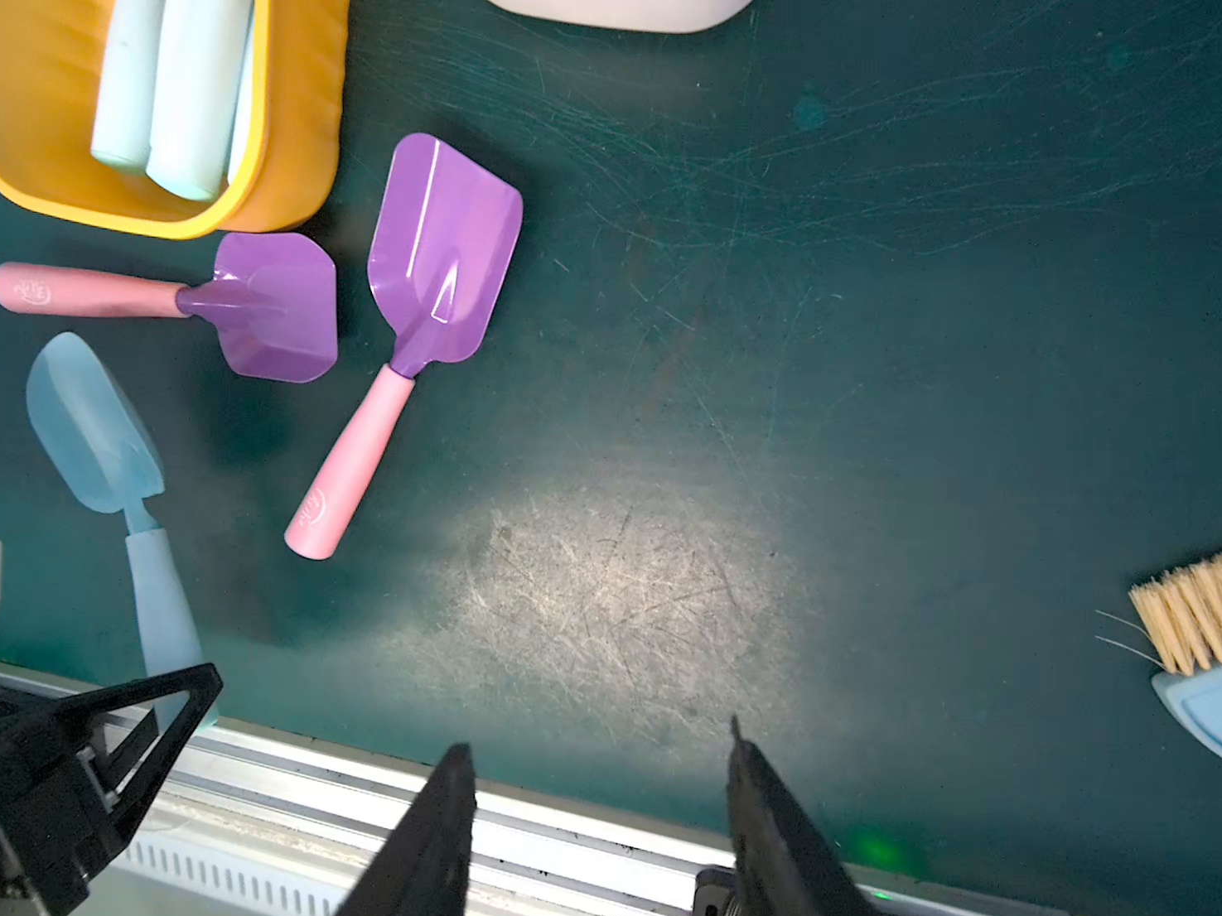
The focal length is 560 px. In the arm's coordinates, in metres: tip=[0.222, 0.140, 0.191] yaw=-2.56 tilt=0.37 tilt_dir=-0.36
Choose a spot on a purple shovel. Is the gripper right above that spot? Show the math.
Purple shovel: pixel (266, 298)
Where the gripper would land: (677, 516)
Offset right in the picture ≈ -0.214 m
Offset up in the picture ≈ 0.099 m
Picture right, in the arm's axes = (cos(yaw), sin(yaw)) = (cos(-2.56), sin(-2.56)) = (-0.836, -0.549)
Picture up, in the arm's axes = (-sin(yaw), cos(yaw)) = (0.549, -0.836)
Move = offset right × picture right + offset up × picture up = -0.214 × (-0.836, -0.549) + 0.099 × (0.549, -0.836) = (0.233, 0.035) m
New position = tip + move = (0.222, 0.140) + (0.233, 0.035) = (0.455, 0.175) m
Length of the move = √(0.233² + 0.035²) = 0.236 m
Lined up (within 0.02 m)? 0.236 ≥ 0.02, so no
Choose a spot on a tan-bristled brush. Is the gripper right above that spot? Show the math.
Tan-bristled brush: pixel (1194, 623)
Where the gripper would land: (677, 516)
Offset right in the picture ≈ 0.210 m
Offset up in the picture ≈ -0.029 m
Picture right, in the arm's axes = (cos(yaw), sin(yaw)) = (cos(-2.56), sin(-2.56)) = (-0.836, -0.549)
Picture up, in the arm's axes = (-sin(yaw), cos(yaw)) = (0.549, -0.836)
Move = offset right × picture right + offset up × picture up = 0.210 × (-0.836, -0.549) + (-0.029) × (0.549, -0.836) = (-0.191, -0.091) m
New position = tip + move = (0.222, 0.140) + (-0.191, -0.091) = (0.031, 0.049) m
Length of the move = √((-0.191)² + (-0.091)²) = 0.212 m
Lined up (within 0.02 m)? 0.212 ≥ 0.02, so no
